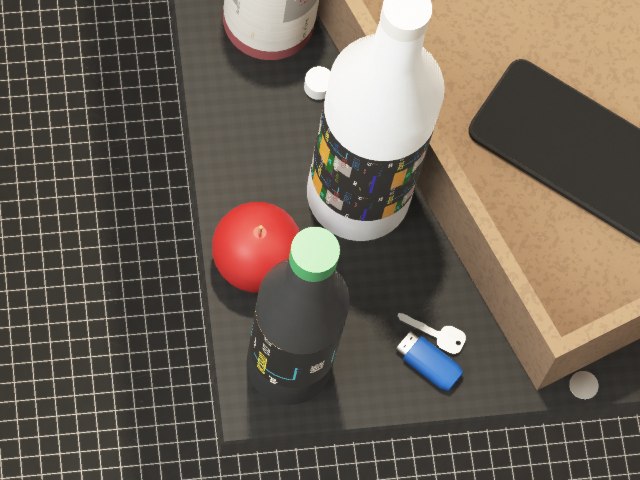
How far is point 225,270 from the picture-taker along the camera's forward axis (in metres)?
1.632

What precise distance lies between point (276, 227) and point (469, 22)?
0.247 m

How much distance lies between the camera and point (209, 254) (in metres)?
1.675

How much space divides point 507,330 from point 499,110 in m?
0.171

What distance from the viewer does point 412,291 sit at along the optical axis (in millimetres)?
1678

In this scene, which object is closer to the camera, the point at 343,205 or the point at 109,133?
the point at 343,205

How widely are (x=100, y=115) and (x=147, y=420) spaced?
0.350 meters

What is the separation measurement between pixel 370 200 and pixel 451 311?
0.379ft

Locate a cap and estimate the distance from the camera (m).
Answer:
(317, 82), 1.715 m

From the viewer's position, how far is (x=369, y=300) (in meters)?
1.673

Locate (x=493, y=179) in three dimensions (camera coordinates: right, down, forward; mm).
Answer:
(127, -44, 1711)

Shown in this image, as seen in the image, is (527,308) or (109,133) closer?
(527,308)

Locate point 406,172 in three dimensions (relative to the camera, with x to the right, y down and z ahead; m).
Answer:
(0.059, -0.046, 1.583)

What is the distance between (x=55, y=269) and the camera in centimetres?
249.1

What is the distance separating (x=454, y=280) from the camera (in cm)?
168.4

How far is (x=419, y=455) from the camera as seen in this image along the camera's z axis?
245.2 centimetres

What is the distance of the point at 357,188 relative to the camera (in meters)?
1.598
